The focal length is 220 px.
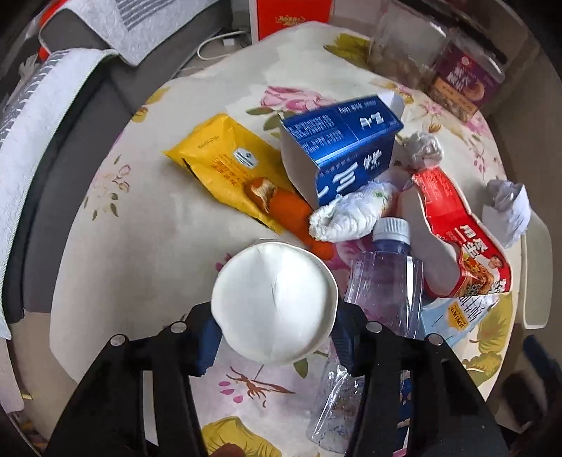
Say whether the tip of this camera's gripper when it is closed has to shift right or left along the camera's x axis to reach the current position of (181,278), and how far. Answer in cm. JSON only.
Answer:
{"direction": "left", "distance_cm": 8.0}

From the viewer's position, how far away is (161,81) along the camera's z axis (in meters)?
0.494

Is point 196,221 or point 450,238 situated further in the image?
point 196,221

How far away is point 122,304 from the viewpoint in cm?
15.8

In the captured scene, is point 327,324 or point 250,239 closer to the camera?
point 327,324

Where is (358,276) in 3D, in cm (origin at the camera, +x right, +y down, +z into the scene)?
(5.8, 3.1, 14.3)

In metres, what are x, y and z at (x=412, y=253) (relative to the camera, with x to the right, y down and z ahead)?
(0.104, 0.016, 0.142)

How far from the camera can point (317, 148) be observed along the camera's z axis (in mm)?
126

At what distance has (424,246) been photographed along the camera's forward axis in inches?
5.10

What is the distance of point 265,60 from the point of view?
259mm

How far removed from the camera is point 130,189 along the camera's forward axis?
18.8 cm

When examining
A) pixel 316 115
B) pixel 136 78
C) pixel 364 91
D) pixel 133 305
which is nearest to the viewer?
pixel 316 115

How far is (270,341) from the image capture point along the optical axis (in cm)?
8.5

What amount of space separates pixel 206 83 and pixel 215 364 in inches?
12.80

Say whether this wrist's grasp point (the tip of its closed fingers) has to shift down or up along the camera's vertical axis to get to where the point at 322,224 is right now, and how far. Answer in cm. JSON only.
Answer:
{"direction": "up", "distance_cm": 4.0}

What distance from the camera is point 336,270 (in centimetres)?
17.0

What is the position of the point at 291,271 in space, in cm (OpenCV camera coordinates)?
(0.6, 1.7, 9.1)

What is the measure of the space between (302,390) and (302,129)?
0.643ft

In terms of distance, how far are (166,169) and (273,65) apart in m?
0.222

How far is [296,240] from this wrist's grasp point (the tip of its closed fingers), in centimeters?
5.5

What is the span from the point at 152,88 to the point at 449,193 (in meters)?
0.745

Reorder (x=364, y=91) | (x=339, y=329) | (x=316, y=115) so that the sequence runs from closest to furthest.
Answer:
1. (x=339, y=329)
2. (x=316, y=115)
3. (x=364, y=91)

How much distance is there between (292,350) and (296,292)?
0.087 ft

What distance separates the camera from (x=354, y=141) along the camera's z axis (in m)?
0.134

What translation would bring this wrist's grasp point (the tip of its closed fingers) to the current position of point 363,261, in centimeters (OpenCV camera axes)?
(6.1, -1.4, 1.2)

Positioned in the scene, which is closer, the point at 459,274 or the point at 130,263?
the point at 459,274

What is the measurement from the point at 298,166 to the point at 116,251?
188 mm
